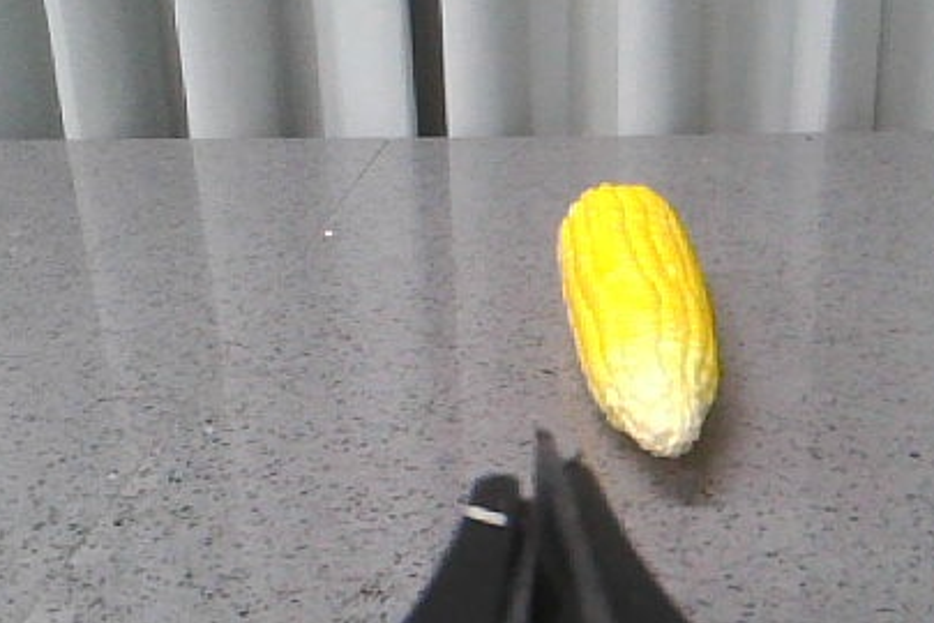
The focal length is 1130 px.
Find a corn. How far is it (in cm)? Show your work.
Pixel: (639, 310)
Edge pixels: (575, 338), (714, 298)
Apparent span = √((714 − 575)² + (338 − 298)²) = 145 px
Physical span ≈ 4.9 cm
Distance from the camera = focal length × physical span ÷ apparent span = 1130 × 4.9 ÷ 145 = 38.2 cm
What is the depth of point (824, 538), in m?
0.304
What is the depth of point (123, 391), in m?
0.402
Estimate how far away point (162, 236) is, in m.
0.568
